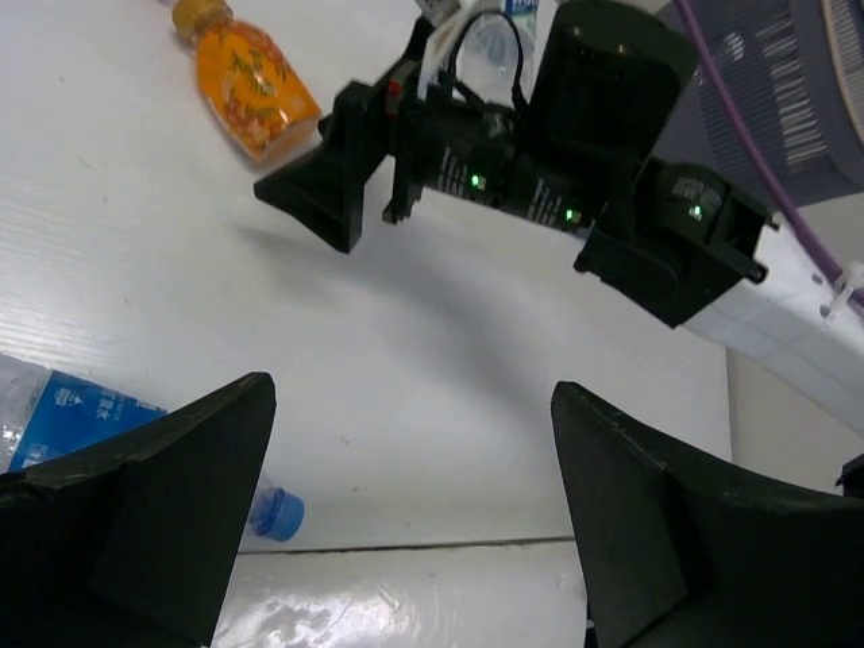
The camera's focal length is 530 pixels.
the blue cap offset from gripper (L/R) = left 9.7 centimeters
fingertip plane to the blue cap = 4.2 centimeters
